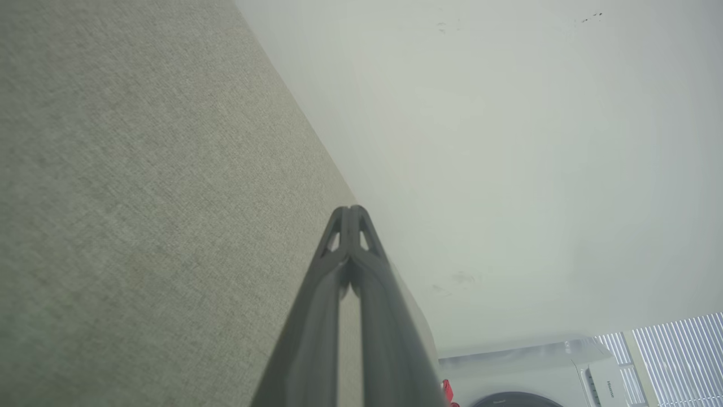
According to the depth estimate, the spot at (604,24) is 48.8 cm from the camera.
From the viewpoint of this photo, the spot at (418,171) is 69.1 cm away.
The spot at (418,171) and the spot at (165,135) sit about 58.0 cm from each other.
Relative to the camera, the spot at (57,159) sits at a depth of 12.4 cm.
